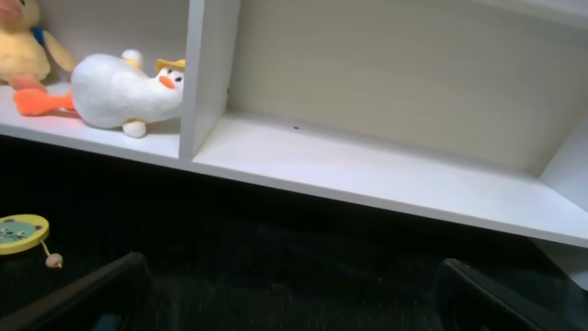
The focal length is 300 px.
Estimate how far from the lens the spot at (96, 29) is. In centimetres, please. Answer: It's 40.2 centimetres away.
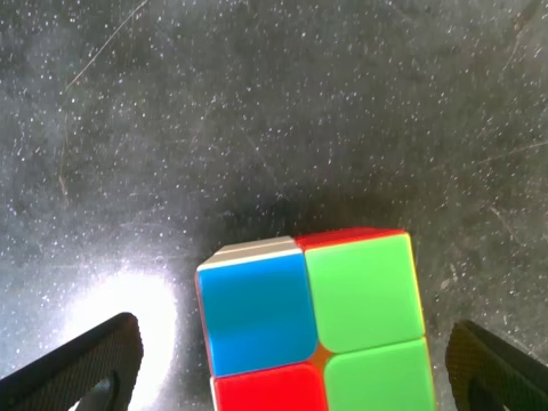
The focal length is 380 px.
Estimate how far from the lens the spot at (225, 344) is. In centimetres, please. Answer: It's 8.4 centimetres away.
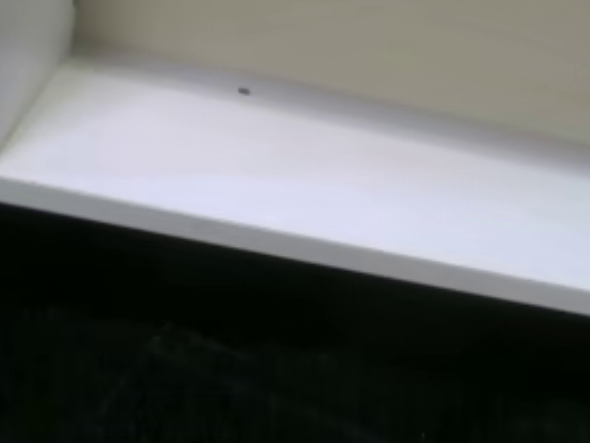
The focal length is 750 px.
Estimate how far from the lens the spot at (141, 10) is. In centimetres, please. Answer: It's 45.7 centimetres away.
